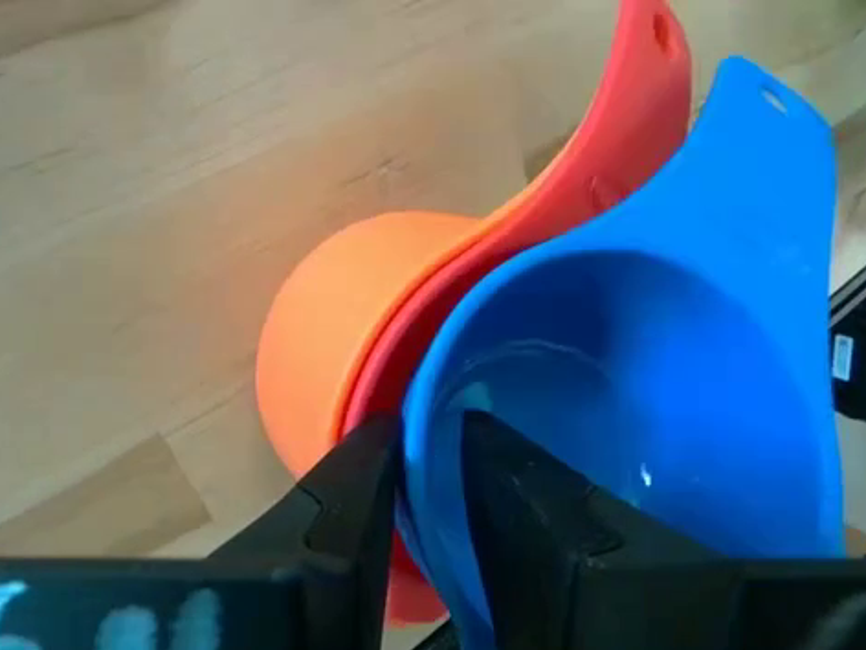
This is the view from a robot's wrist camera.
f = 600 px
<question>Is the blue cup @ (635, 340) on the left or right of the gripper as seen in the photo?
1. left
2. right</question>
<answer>2</answer>
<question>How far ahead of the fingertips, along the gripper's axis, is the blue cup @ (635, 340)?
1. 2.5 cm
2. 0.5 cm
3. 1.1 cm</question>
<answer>1</answer>
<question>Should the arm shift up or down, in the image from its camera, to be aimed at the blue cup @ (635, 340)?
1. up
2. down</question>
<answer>1</answer>
